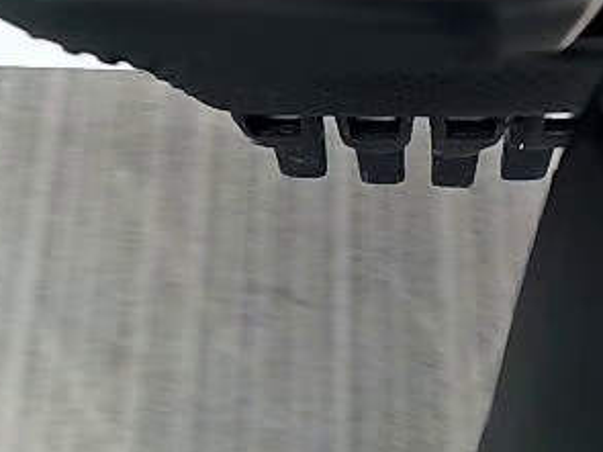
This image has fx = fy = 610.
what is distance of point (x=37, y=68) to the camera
~723mm
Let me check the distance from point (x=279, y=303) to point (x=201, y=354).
~88mm
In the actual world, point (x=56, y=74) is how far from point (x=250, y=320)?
~342mm
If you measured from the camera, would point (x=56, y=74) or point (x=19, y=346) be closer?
Point (x=19, y=346)
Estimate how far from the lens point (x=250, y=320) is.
~612mm
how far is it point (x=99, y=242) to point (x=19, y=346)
~119mm
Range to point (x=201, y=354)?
~602mm
